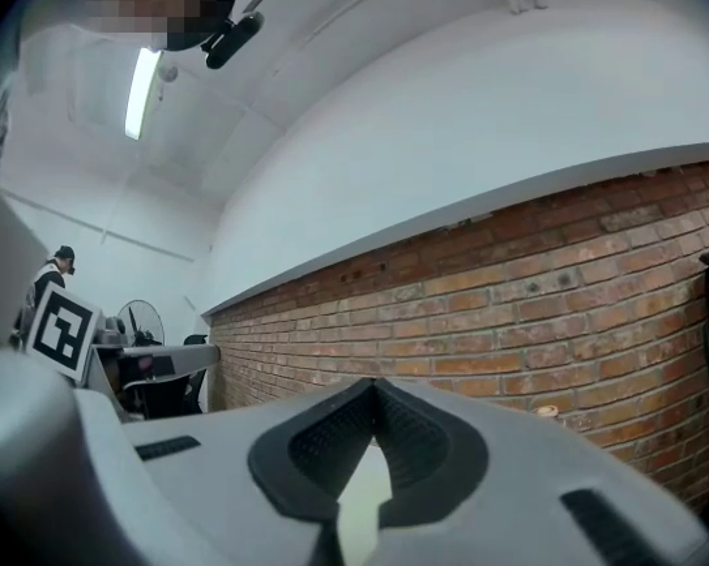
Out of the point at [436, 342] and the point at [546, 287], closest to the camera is the point at [546, 287].
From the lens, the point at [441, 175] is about 468 mm away.
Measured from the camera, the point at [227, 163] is 1952 mm away.
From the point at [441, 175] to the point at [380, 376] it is 632 mm.
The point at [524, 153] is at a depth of 325 mm.
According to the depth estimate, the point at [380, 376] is 594 mm from the camera.
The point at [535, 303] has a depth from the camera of 362 mm.
